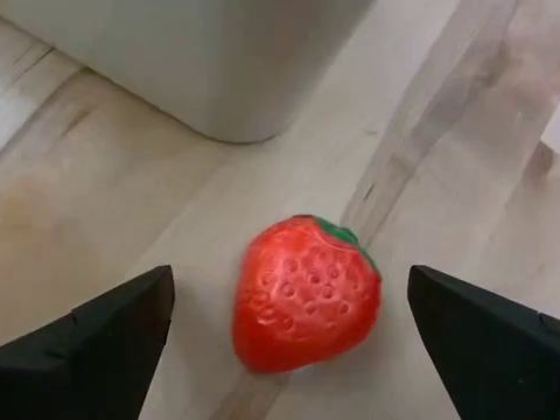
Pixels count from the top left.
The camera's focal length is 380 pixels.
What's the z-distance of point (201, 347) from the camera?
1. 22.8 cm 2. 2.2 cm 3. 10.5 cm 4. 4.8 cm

3

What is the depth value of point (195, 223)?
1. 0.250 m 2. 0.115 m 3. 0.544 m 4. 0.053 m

2

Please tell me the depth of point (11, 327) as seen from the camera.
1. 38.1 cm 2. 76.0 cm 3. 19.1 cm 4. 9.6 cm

4

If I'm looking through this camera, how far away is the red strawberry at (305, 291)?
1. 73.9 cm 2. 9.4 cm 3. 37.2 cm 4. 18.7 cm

2

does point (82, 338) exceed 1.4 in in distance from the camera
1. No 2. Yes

2

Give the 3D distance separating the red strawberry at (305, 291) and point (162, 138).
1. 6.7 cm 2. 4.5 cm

1

